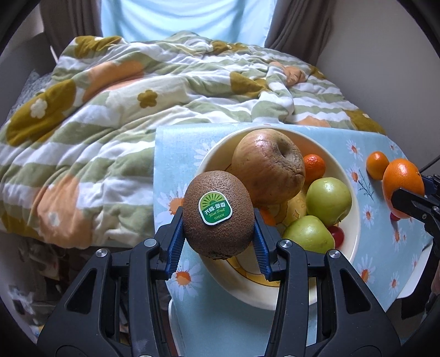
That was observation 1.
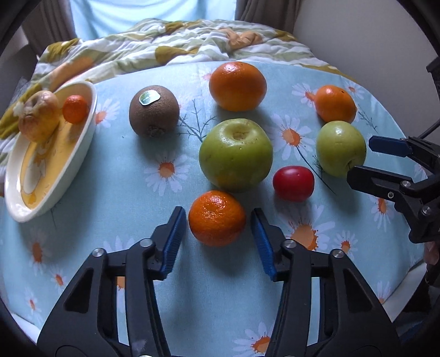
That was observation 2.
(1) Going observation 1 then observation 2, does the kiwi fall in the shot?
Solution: no
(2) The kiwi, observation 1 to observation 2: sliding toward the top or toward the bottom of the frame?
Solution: toward the top
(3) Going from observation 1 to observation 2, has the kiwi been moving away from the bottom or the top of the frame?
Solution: the bottom
